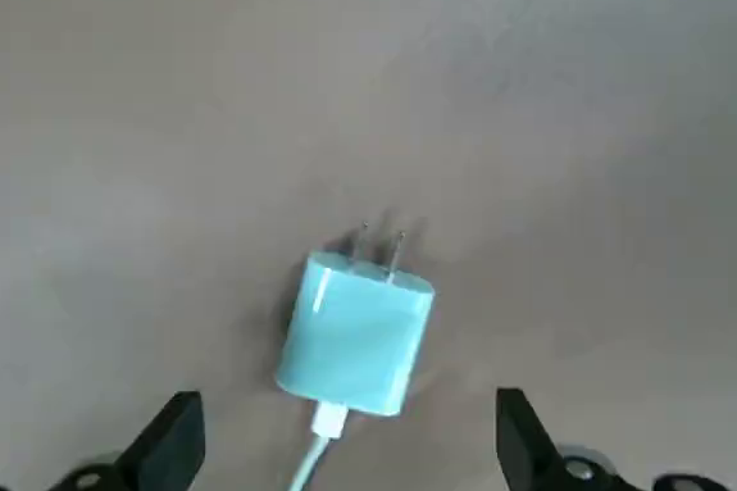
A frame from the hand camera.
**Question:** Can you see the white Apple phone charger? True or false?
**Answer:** True.

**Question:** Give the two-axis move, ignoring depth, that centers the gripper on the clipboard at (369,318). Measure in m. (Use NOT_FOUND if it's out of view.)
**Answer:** NOT_FOUND

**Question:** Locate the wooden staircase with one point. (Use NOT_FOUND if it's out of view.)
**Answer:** NOT_FOUND

